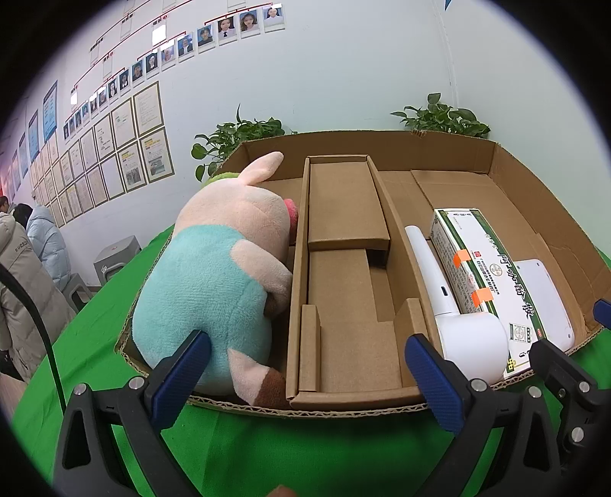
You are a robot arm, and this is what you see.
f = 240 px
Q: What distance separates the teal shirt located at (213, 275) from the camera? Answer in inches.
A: 4.5 inches
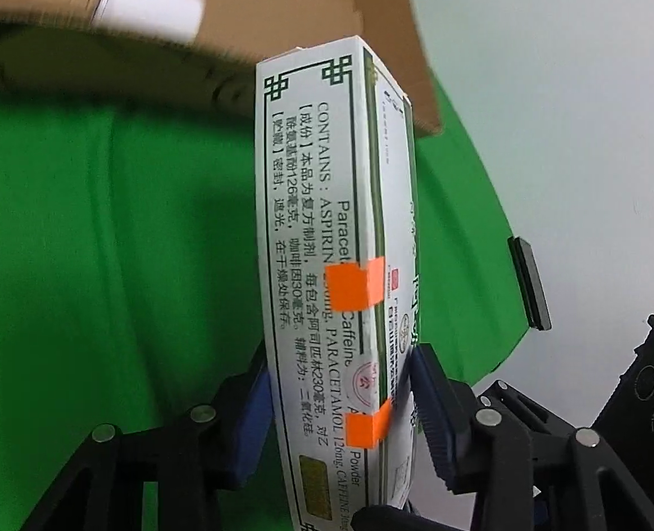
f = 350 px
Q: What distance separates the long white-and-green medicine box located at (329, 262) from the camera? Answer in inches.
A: 3.7 inches
